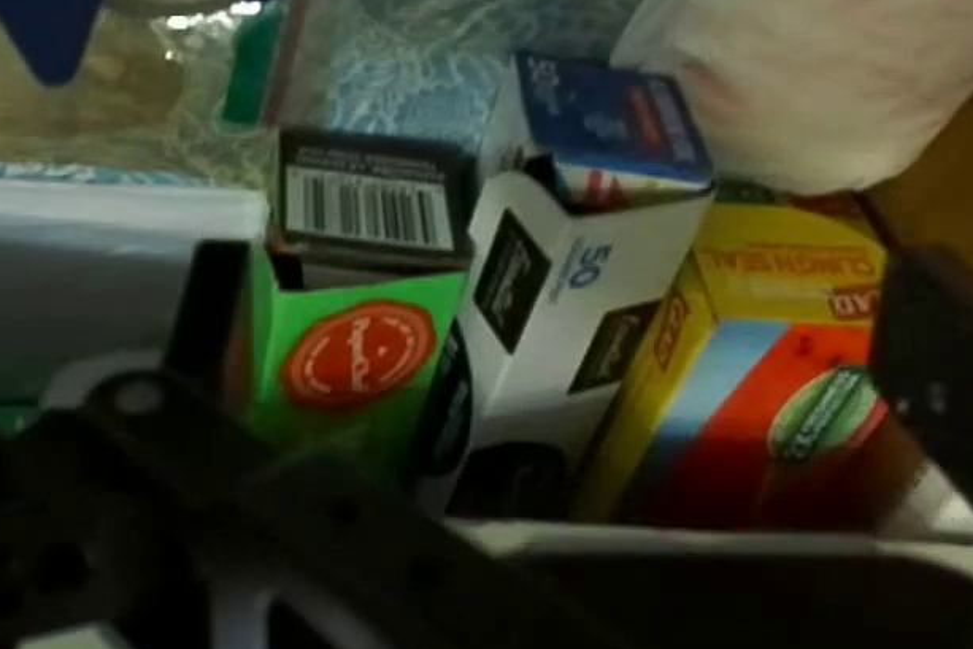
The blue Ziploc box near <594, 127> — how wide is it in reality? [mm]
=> 50 millimeters
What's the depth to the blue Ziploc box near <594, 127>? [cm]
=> 26.3 centimeters
